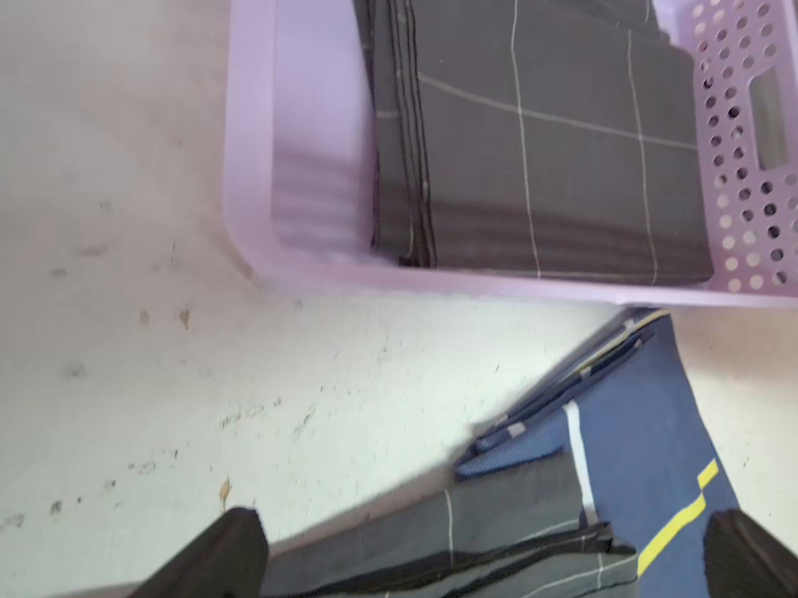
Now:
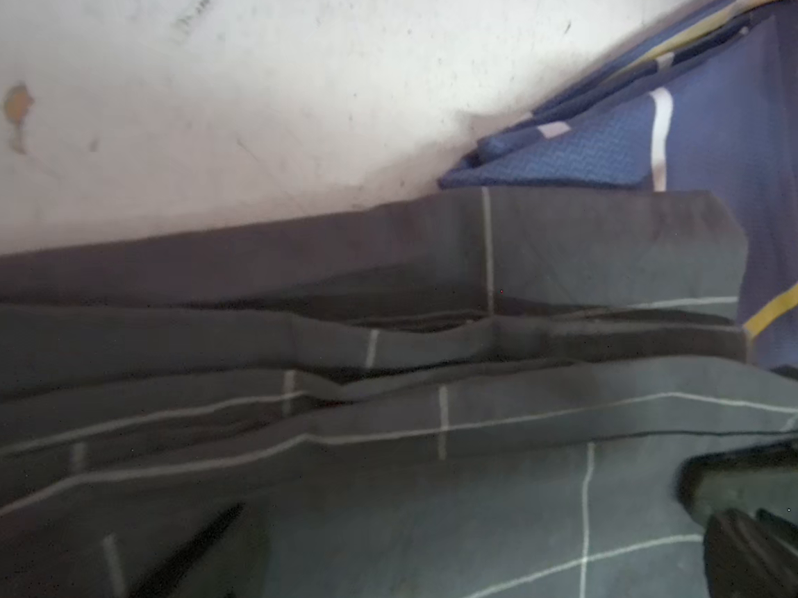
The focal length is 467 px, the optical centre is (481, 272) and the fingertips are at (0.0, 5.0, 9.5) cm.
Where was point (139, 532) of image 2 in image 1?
out of view
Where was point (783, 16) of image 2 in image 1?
[662, 326]
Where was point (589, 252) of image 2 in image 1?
[502, 515]
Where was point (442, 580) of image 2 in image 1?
out of view
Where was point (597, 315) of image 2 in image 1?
[506, 550]
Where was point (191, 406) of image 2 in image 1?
out of view
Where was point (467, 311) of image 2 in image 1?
[439, 568]
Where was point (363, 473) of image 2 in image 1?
out of view
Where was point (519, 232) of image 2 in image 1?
[466, 513]
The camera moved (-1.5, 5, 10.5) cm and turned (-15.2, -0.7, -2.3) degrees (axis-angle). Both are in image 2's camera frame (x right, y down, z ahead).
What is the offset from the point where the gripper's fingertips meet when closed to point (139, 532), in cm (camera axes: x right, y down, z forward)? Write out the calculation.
In image 1: out of view, so can't triangulate
Depth ≈ 8.1 cm
Right of the camera ≈ -6.0 cm
Down from the camera ≈ 4.2 cm
Offset = (right, down, depth) - fingertips = (-6.0, 4.2, 8.1) - (0.0, 5.0, 9.5) = (-6.0, -0.8, -1.4) cm
Between the fingers? no
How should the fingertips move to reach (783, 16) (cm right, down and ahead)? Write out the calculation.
In image 1: (662, 326)
Lens distortion: small, but non-square pixels can throw off triangulation
Depth ≈ 18.4 cm
Right of the camera ≈ 11.9 cm
Down from the camera ≈ -9.5 cm
Offset = (right, down, depth) - fingertips = (11.9, -9.5, 18.4) - (0.0, 5.0, 9.5) = (11.9, -14.5, 8.9) cm
Between the fingers? no
